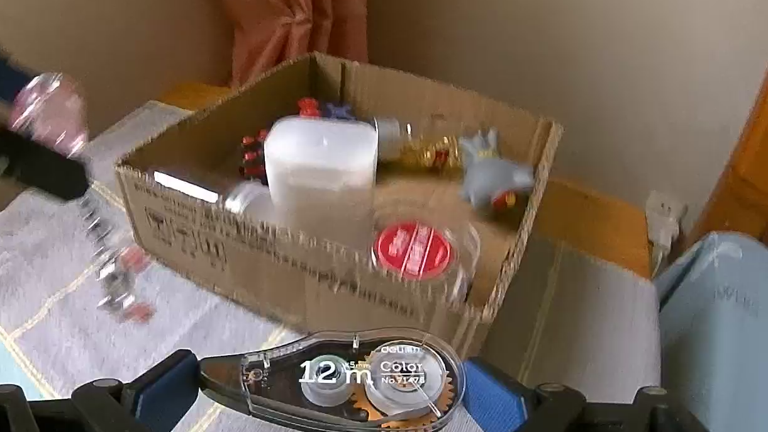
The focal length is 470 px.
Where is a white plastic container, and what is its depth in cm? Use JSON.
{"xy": [320, 164], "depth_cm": 26.2}
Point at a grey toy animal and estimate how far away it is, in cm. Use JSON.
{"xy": [491, 184], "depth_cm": 32.6}
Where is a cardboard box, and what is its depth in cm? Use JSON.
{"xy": [292, 277], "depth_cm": 25.5}
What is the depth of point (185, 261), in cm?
30.5
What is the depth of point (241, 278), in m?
0.282
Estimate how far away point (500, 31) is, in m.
0.785
